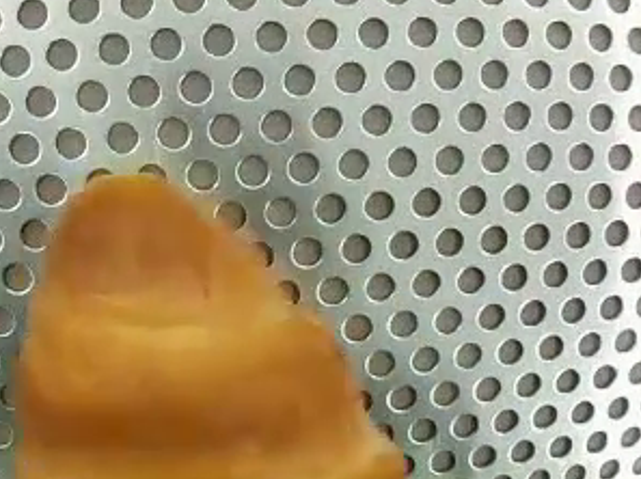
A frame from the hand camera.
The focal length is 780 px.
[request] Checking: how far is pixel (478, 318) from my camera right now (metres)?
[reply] About 0.137 m.
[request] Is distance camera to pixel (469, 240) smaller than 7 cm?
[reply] No.
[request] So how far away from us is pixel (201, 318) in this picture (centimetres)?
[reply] About 9.2 cm.
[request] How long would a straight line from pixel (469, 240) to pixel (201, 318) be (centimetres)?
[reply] About 5.7 cm.
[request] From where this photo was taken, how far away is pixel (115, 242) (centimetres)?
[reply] About 9.3 cm.
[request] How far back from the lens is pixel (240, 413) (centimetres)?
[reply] About 9.0 cm.
